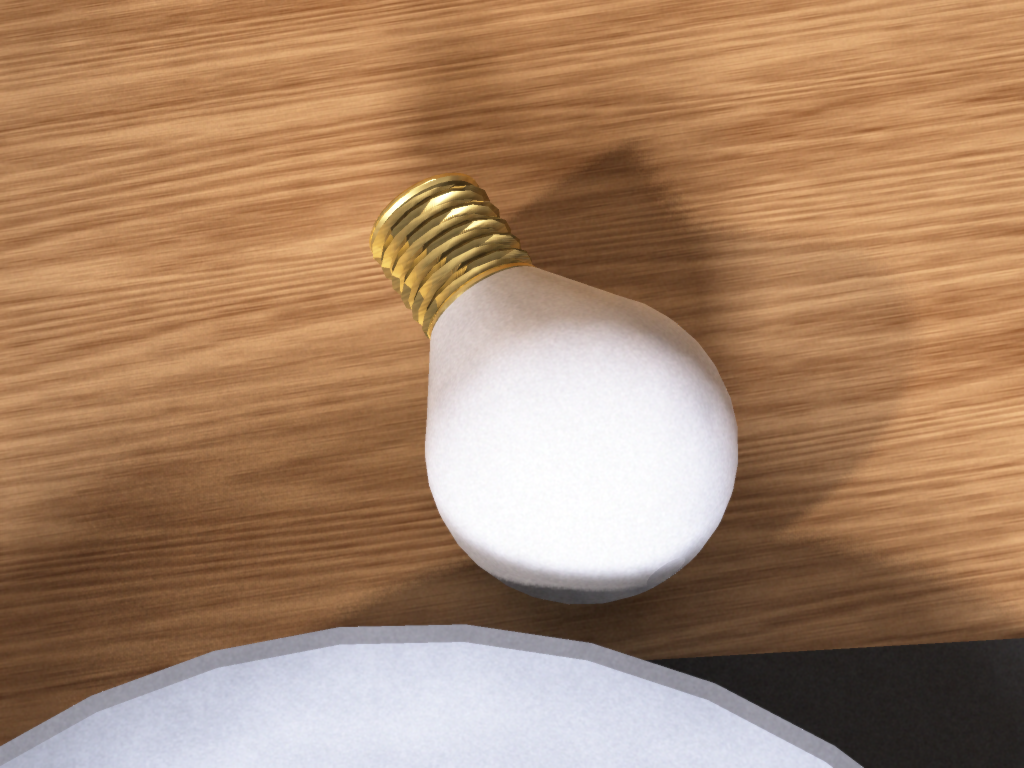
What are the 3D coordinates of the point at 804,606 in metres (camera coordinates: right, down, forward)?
(0.056, 0.043, 0.326)

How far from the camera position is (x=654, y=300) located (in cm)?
35.8

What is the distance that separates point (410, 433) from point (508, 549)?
60 millimetres

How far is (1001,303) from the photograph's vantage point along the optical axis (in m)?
0.35

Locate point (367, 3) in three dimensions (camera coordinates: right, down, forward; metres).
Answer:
(-0.034, -0.089, 0.397)

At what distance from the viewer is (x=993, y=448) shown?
33.9 cm

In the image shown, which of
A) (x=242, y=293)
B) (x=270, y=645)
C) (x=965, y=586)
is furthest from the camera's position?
(x=242, y=293)

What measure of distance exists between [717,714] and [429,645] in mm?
48

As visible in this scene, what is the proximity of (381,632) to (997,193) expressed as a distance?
0.569 feet

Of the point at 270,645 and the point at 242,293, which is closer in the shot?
the point at 270,645

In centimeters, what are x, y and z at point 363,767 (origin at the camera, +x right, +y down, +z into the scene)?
(-2.6, 6.6, 29.4)

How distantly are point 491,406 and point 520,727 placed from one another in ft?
0.18

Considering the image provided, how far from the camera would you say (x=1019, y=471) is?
0.34 m

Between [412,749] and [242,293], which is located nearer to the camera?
[412,749]

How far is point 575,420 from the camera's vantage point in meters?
0.28

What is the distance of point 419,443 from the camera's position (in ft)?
1.13

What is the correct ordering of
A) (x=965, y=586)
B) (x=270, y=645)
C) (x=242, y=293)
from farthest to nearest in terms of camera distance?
(x=242, y=293) > (x=965, y=586) > (x=270, y=645)

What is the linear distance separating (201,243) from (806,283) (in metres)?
0.13

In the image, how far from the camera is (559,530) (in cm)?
28.7

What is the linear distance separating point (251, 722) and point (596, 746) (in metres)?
0.06

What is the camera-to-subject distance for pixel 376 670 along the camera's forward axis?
281 mm

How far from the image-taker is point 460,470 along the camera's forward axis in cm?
29.4
